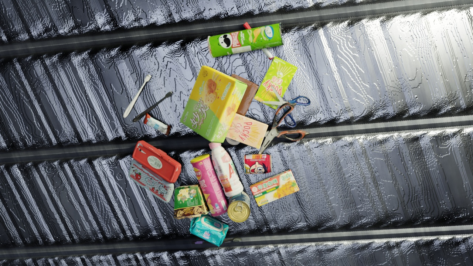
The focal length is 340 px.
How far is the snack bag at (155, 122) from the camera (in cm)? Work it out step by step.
Opposite edges: (144, 117), (170, 131)
Real size across the line of sight ~ 10.0 cm
Size in pixels = sqrt((170 - 144)**2 + (131 - 117)**2) = 30 px
Depth = focal length * real size / size in pixels = 340 * 10.0 / 30 = 113.3 cm
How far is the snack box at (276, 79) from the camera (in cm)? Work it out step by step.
Opposite edges: (282, 59), (261, 101)
Real size across the line of sight ~ 15.8 cm
Size in pixels = sqrt((282 - 261)**2 + (101 - 59)**2) = 47 px
Depth = focal length * real size / size in pixels = 340 * 15.8 / 47 = 114.3 cm
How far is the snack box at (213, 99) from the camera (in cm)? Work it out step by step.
Opposite edges: (226, 74), (200, 135)
Real size across the line of sight ~ 21.5 cm
Size in pixels = sqrt((226 - 200)**2 + (135 - 74)**2) = 66 px
Depth = focal length * real size / size in pixels = 340 * 21.5 / 66 = 110.8 cm
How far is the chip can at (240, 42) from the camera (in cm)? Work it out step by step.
Opposite edges: (207, 43), (280, 31)
Real size across the line of sight ~ 23.6 cm
Size in pixels = sqrt((280 - 207)**2 + (43 - 31)**2) = 74 px
Depth = focal length * real size / size in pixels = 340 * 23.6 / 74 = 108.4 cm
